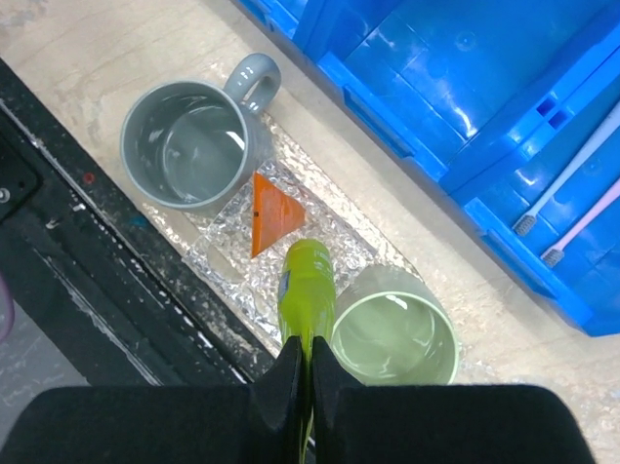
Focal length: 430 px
Of pixel [496, 73] and pixel [466, 416], the camera is closer to pixel [466, 416].
Between pixel [222, 221] and pixel [448, 52], the greater distance from the camera belongs to pixel [448, 52].
The estimated depth of pixel [14, 404] from the camera is 393 millimeters.
From the viewpoint of this photo, pixel [382, 95] is 366 millimeters away.
The depth of pixel [487, 66] is 359 millimeters.
